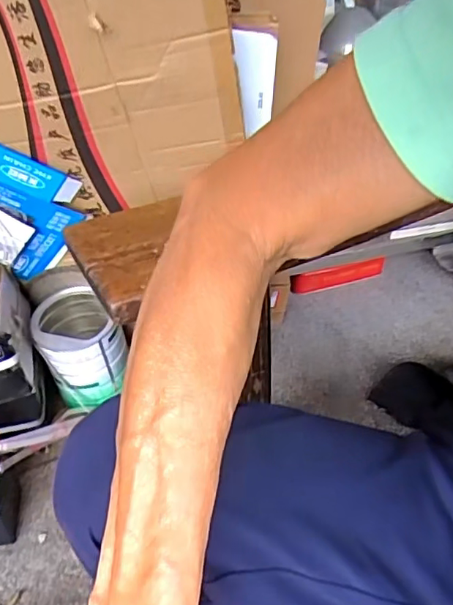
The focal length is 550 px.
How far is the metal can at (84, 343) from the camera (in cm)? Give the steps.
Edges: (51, 295), (105, 401)
Physical size ≈ 18.5 cm
Apparent size = √((105 - 51)² + (401 - 295)²) = 119 px
Depth = focal length × physical size / apparent size = 550 × 18.5 / 119 = 85.5 cm
